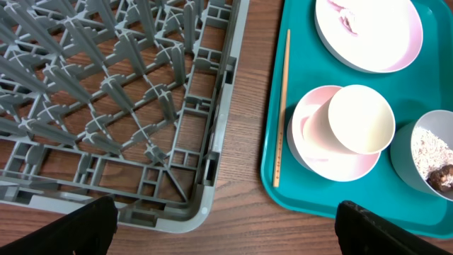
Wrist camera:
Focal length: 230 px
The depth of the white cup relative to the tray at (415, 88), from the camera's perspective: closer.
the pink bowl at (378, 50) is the destination; in depth from the camera, the white cup goes farther
To line the tray at (415, 88) up with the gripper, the robot's other arm would have to move it in this image to the left.
Looking at the pink bowl at (378, 50), you'd find the gripper off to the left in this shot.
The white cup is, relative to the gripper in this image, on the right.
